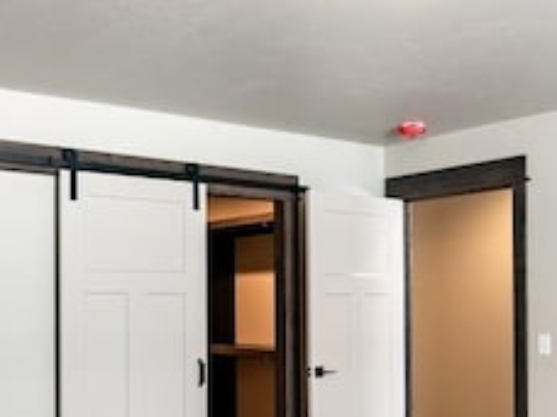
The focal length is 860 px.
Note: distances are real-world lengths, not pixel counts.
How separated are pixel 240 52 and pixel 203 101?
3.03ft

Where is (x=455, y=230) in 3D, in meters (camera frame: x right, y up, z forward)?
(1.47, -0.20, 7.28)

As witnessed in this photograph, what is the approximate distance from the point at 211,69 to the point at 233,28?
1.97 feet

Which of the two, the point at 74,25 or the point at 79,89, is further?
the point at 79,89

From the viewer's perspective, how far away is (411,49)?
12.4 feet

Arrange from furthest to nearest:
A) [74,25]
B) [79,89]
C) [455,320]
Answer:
[455,320] > [79,89] > [74,25]

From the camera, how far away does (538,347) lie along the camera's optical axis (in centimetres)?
503

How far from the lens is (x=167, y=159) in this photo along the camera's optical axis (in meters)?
4.93

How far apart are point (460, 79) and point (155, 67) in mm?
1475

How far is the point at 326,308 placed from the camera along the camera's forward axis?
536cm

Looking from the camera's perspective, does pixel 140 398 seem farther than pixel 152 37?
Yes

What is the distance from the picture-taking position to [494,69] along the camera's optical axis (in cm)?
414

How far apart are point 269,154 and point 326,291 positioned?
3.04 ft

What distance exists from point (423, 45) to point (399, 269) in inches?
96.5

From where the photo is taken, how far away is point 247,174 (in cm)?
527

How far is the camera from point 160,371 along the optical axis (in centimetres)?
469

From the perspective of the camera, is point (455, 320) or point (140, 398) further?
point (455, 320)

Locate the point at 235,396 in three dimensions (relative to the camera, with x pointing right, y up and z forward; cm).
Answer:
(-38, -165, 735)

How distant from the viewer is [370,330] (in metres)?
5.64

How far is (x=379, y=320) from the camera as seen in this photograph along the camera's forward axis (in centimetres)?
571

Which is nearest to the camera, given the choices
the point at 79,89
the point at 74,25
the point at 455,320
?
the point at 74,25

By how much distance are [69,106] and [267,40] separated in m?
1.42

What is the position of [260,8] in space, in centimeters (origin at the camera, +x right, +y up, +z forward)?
(-7, 73, 325)
